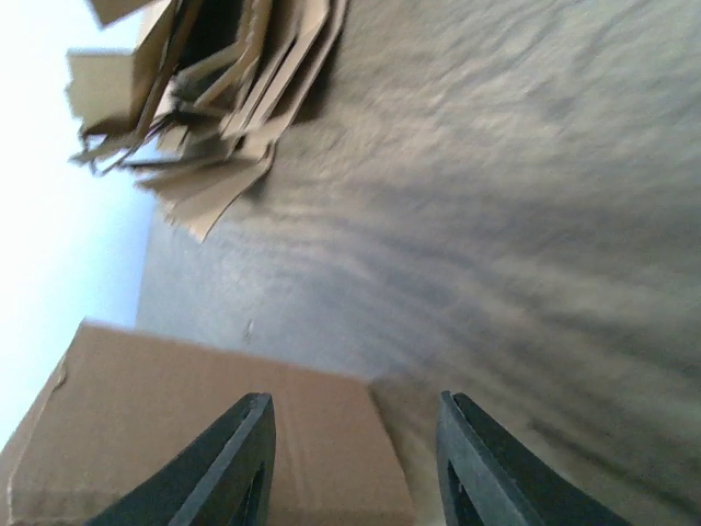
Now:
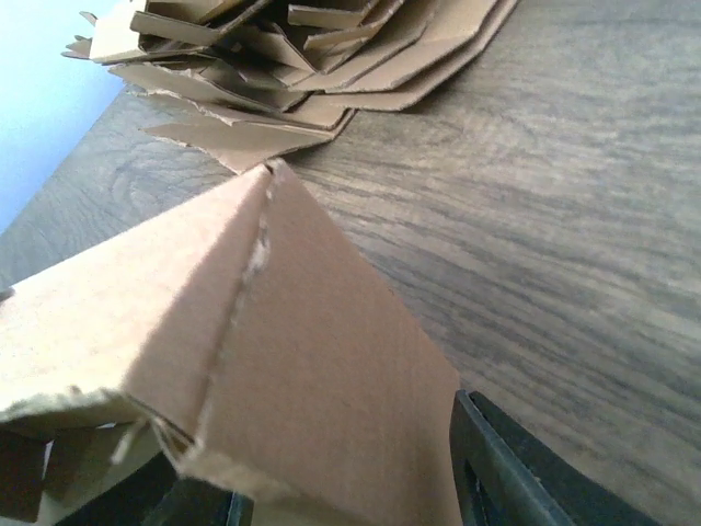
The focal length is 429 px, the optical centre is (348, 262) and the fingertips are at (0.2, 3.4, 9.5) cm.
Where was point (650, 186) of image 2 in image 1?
[471, 153]
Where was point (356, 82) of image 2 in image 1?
[255, 113]
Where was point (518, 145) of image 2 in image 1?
[379, 132]
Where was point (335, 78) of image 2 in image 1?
[244, 113]
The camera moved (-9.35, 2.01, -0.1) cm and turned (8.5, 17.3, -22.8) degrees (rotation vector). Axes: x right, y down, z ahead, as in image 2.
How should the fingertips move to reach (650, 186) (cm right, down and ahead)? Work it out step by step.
Match in image 1: (471, 153)
Lens distortion: small
With the camera's turn undone = (471, 153) rotated by (-8.5, -17.3, 22.8) degrees = (358, 249)
Disparity in x = 358 − 650 = -292 px
Pixels from centre = 358 − 348 = 10 px
Depth = (focal length × move right − pixels from centre × move ahead) ÷ disparity = (429 × (-9.35) − 10 × (-0.1)) ÷ (-292) = (-4011.15 − (-1)) ÷ (-292) = -4010.15 ÷ (-292) = 13.7 cm
Right of the camera ≈ 9.8 cm
Down from the camera ≈ -2.5 cm
Offset = (right, down, depth) − fingertips = (9.8, -2.5, 13.7) − (0.2, 3.4, 9.5) = (9.6, -5.9, 4.2) cm
Between the fingers? no
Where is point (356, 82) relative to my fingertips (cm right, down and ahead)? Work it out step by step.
Match in image 1: (255, 113)
Lens distortion: small
With the camera's turn undone = (255, 113) rotated by (-8.5, -17.3, 22.8) degrees = (176, 118)
Disparity in x = 176 − 356 = -180 px
Pixels from centre = 176 − 348 = -172 px
Depth = (focal length × move right − pixels from centre × move ahead) ÷ disparity = (429 × (-9.35) − (-172) × (-0.1)) ÷ (-180) = (-4011.15 − 17.2) ÷ (-180) = -4028.35 ÷ (-180) = 22.4 cm
Right of the camera = (x − centre x) × depth ÷ focal length = (356 − 348) × 22.4 ÷ 429 = 0.4 cm
Down from the camera = (y − centre y) × depth ÷ focal length = (82 − 262) × 22.4 ÷ 429 = -9.4 cm
Offset = (right, down, depth) − fingertips = (0.4, -9.4, 22.4) − (0.2, 3.4, 9.5) = (0.2, -12.8, 12.9) cm
Between the fingers? no
